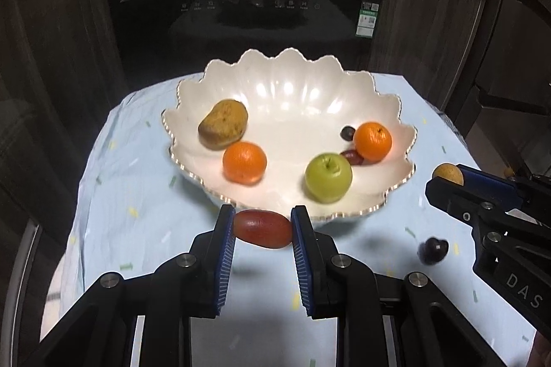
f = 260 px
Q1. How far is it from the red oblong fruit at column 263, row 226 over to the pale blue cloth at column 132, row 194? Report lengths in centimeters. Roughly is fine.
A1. 21 centimeters.

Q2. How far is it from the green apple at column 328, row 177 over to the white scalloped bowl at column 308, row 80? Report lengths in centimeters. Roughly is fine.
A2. 19 centimeters.

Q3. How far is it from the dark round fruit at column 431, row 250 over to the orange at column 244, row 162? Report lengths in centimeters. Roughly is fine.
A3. 21 centimeters.

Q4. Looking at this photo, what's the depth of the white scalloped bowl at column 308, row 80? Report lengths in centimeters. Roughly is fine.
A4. 37 centimeters.

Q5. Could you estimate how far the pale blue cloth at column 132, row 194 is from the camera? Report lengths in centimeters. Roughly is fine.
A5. 26 centimeters.

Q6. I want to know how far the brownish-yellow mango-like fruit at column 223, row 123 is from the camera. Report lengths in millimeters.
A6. 292 millimeters.

